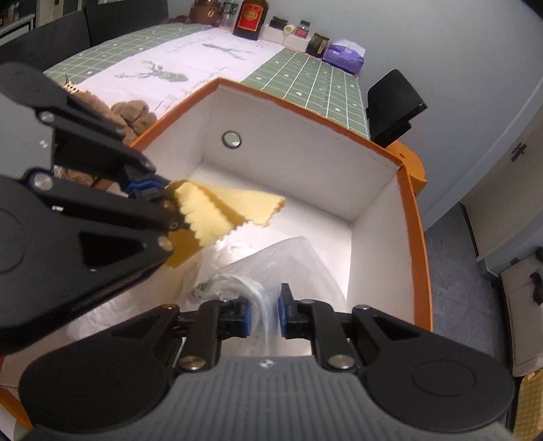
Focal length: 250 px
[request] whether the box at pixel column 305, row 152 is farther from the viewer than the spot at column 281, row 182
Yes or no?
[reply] no
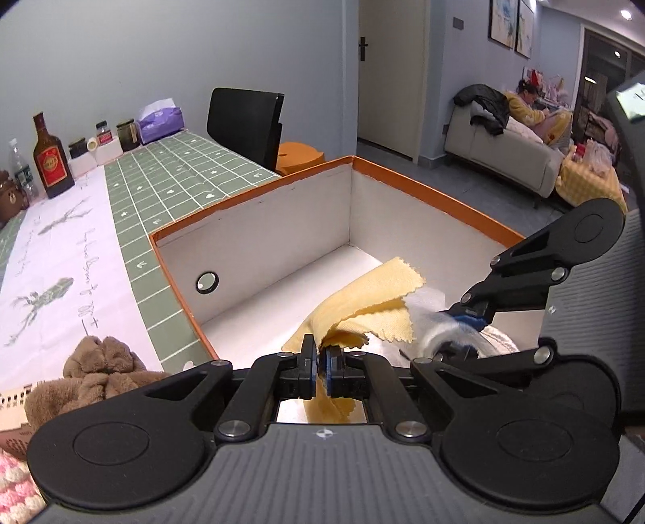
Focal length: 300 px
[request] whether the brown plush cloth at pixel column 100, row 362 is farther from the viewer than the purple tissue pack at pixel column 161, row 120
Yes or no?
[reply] no
